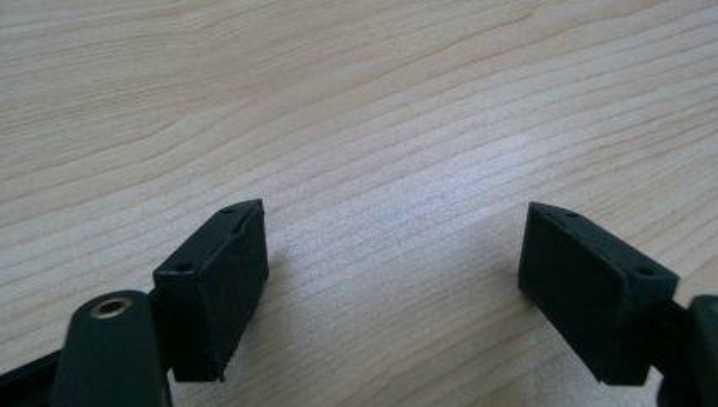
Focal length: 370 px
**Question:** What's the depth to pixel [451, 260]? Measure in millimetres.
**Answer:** 106 millimetres

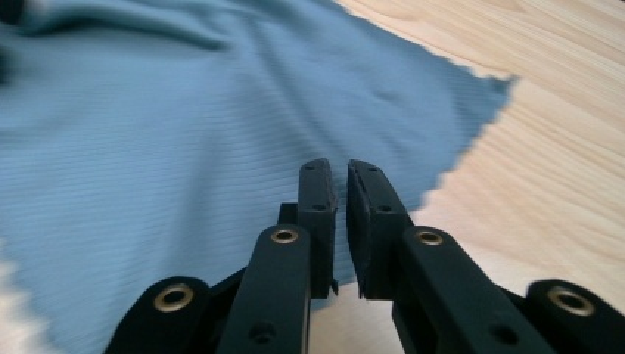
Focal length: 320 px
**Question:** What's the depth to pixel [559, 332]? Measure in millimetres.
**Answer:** 53 millimetres

